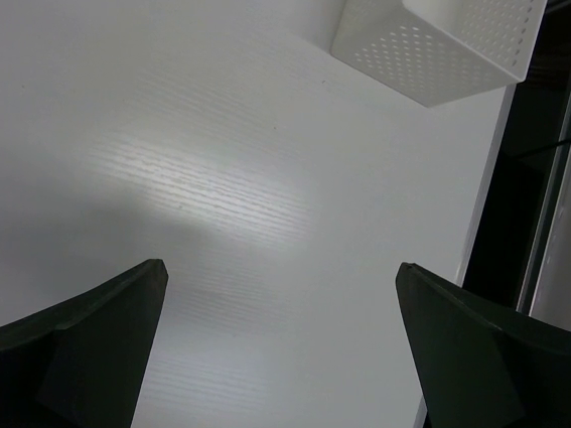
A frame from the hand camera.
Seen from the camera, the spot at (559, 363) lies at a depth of six centimetres.
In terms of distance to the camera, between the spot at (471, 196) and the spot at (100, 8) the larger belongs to the spot at (471, 196).
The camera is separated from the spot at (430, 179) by thirty-nine centimetres.
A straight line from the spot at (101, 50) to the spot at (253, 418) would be thirty-two centimetres long.
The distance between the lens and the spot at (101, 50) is twenty-eight centimetres.
